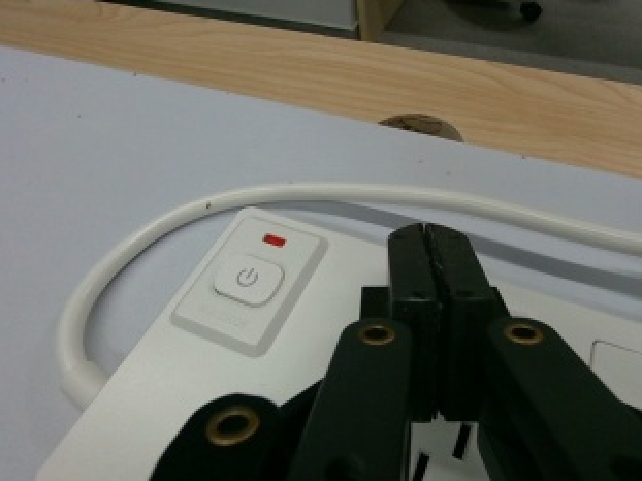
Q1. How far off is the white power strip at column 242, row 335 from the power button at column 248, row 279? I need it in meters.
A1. 0.016 m.

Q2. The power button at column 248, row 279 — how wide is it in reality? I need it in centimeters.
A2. 1.2 cm.

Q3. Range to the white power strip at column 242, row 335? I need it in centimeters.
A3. 11.1 cm.

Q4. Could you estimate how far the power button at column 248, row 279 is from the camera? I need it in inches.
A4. 4.7 in.

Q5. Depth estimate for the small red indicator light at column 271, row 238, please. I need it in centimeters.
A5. 12.9 cm.

